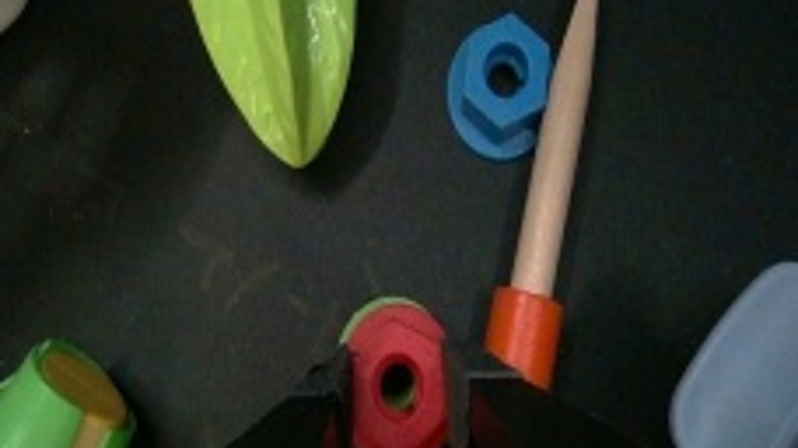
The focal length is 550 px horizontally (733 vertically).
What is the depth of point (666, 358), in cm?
15.7
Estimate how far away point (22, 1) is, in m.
0.19
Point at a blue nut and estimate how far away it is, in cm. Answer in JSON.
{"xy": [498, 75], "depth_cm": 17.0}
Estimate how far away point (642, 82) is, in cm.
16.5
